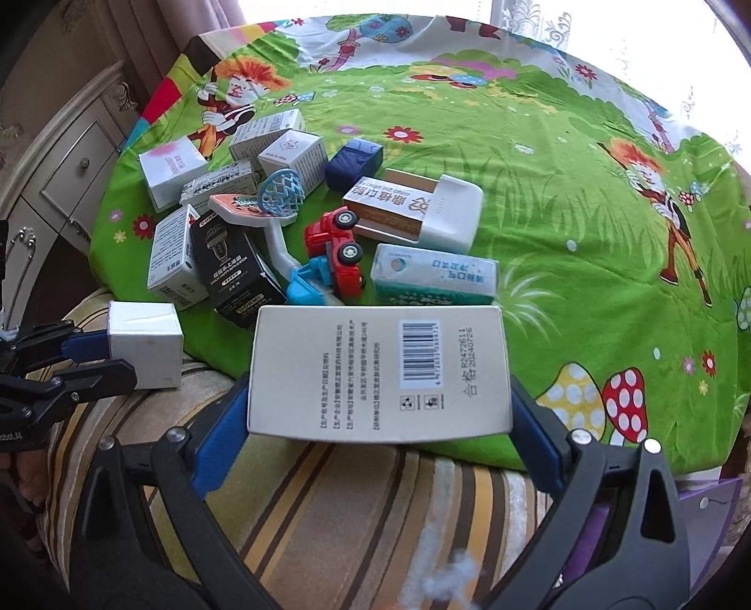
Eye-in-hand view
Q1. how big is the barcode seen at <421, 355> lengthwise
Measure in millimetres.
A1. 24 mm.

Q2. What is the distance between the camera and the green cartoon cloth seen at <539, 164>? Measure in millimetres.
A2. 235 mm.

Q3. Width across the barcode seen at <421, 355>, please. Measure in millimetres.
A3. 14 mm.

Q4. What distance is there between the barcode seen at <421, 355> and the striped cushion seen at <328, 506>? Measure in millimetres.
A4. 79 mm.

Q5. Depth of the striped cushion seen at <328, 506> from the viewer? Measure in millimetres.
A5. 96 mm.

